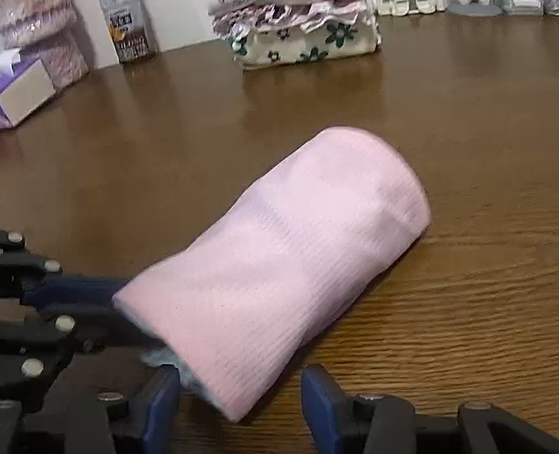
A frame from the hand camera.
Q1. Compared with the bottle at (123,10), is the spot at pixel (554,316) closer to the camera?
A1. Yes.

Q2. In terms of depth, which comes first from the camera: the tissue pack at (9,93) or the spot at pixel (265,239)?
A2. Looks like the spot at pixel (265,239).

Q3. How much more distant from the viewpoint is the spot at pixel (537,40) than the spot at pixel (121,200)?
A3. By about 5.4 inches.

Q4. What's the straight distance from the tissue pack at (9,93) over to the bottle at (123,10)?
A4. About 8.6 inches, straight-line.

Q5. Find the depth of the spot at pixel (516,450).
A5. I'd say 2.9 inches.

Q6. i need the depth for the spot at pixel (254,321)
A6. Looks like 6.7 inches.

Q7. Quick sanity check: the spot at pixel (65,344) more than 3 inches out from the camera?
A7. Yes.

